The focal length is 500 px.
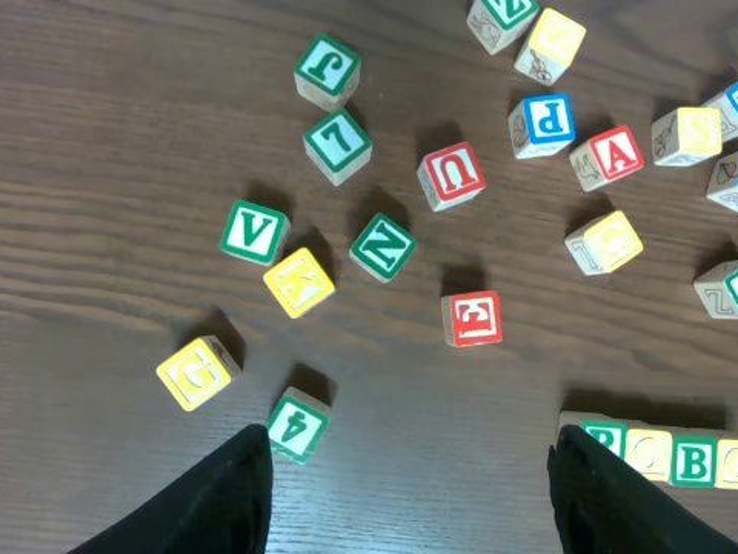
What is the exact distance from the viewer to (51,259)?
1.028ft

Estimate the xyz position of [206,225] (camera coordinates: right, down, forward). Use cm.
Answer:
(-10.0, -3.2, 31.9)

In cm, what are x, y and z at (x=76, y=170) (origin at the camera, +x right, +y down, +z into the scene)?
(-17.8, -6.5, 31.8)

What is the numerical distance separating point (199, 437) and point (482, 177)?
0.760ft

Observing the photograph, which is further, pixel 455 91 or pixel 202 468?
pixel 455 91

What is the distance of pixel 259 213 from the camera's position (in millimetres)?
289

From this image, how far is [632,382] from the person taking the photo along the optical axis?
1.058 ft

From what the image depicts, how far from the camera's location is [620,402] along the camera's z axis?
0.321 meters

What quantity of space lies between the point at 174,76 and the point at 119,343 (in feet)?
0.557

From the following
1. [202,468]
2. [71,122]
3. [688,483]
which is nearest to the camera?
[202,468]

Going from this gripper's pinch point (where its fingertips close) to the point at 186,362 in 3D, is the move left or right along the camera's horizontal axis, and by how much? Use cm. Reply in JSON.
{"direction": "left", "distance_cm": 10.6}

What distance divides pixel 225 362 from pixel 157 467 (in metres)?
0.080

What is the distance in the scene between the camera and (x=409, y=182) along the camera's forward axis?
32.6 centimetres

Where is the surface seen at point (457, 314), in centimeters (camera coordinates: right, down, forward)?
(5.2, 2.2, 29.1)

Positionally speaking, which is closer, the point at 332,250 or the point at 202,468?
the point at 202,468

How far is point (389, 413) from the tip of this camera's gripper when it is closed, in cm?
22.6

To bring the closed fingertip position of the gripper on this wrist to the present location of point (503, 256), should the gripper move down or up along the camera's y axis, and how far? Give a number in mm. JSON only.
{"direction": "up", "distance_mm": 48}

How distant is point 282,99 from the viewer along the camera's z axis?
326mm

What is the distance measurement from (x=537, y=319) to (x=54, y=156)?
319 millimetres

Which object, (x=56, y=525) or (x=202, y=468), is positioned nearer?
(x=202, y=468)

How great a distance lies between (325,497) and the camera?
0.310 m

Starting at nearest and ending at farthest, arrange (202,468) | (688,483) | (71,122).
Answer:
(202,468), (688,483), (71,122)

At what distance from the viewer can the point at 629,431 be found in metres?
0.290

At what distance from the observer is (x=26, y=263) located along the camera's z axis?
0.313 m

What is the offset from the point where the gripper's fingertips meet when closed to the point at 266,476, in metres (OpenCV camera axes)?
(-0.026, 0.004, 0.001)

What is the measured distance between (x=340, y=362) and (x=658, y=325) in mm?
217

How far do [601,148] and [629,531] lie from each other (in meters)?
0.288
